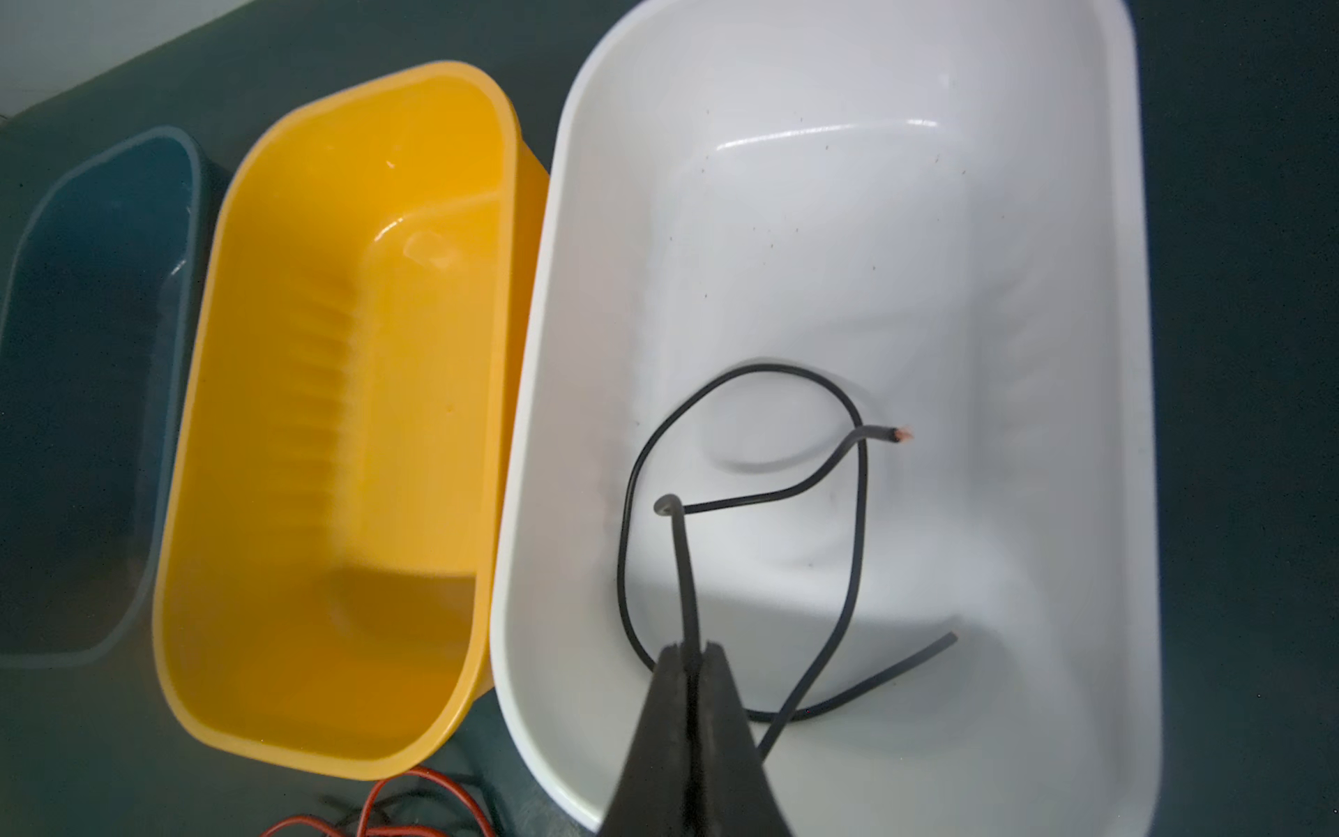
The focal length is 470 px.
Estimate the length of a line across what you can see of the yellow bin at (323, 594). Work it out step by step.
Physical size ≈ 25.2 cm
Edges: (307, 770), (386, 77)
Size in the image = √((386 - 307)² + (770 - 77)²) = 697 px
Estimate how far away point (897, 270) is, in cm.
18.7
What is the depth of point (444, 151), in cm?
23.4
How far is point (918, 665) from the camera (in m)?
0.162
